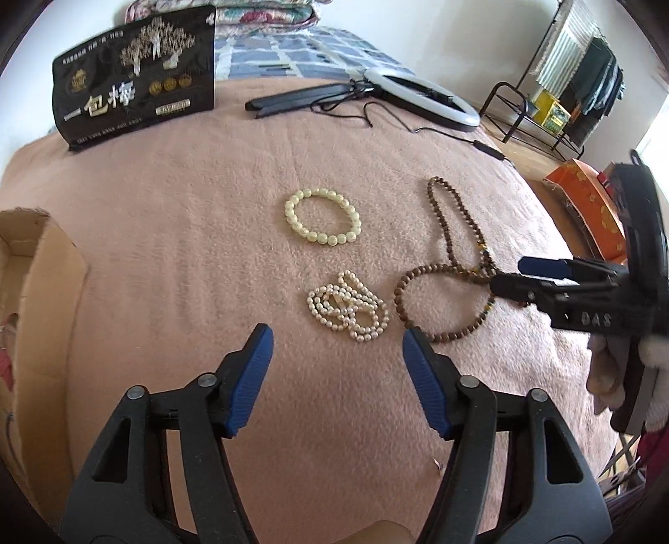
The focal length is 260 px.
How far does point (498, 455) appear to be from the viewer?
0.13 metres

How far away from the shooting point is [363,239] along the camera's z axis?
0.20 meters

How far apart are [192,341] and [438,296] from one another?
6.99 inches

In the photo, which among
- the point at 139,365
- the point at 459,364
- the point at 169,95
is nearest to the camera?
the point at 139,365

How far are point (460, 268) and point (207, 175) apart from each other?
237 millimetres

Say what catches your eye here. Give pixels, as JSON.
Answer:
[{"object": "black printed packet", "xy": [134, 96]}, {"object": "cardboard box", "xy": [42, 268]}, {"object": "clothes rack", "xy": [564, 84]}, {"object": "long brown bead necklace", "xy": [451, 259]}, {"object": "bunched pearl strand", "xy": [346, 305]}, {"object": "cream bead bracelet", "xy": [322, 217]}]

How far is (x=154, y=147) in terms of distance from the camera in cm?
21.4

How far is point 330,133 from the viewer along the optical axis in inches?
10.85

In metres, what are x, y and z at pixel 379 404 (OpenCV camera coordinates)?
(0.027, 0.086, 0.140)

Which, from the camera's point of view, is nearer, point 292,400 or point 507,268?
point 292,400

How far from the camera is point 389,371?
153 millimetres

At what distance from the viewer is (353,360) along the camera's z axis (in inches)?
6.00

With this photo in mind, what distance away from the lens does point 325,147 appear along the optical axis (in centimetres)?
25.8

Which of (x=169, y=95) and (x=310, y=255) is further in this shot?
(x=169, y=95)

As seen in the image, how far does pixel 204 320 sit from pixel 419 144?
32.4 cm

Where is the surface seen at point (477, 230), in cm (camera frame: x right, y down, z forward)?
(14.6, -3.4, 23.6)

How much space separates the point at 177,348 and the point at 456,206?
0.28 m

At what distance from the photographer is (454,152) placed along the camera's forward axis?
325mm
